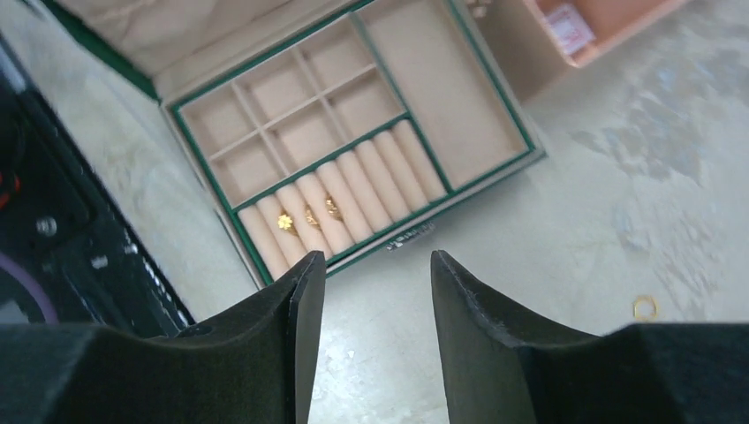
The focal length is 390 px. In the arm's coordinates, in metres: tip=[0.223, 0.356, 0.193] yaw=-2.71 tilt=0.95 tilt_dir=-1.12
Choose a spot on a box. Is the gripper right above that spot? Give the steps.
Box: pixel (347, 119)
Where the gripper would land: (382, 249)
Error right in the picture ≈ -0.027 m
Error up in the picture ≈ 0.097 m
Picture right, in the arm's axes = (cos(yaw), sin(yaw)) = (cos(-2.71), sin(-2.71)) = (-0.908, -0.418)
Picture up, in the arm's axes = (-sin(yaw), cos(yaw)) = (0.418, -0.908)
Move = error right · picture right + error up · picture up = -0.027 · (-0.908, -0.418) + 0.097 · (0.418, -0.908) = (0.065, -0.077) m
Goal = tip + move = (0.223, 0.356) + (0.065, -0.077) = (0.288, 0.279) m
Distance to move = √(0.065² + (-0.077)²) = 0.101 m
Lined up (within 0.02 m)? 0.101 ≥ 0.02, so no
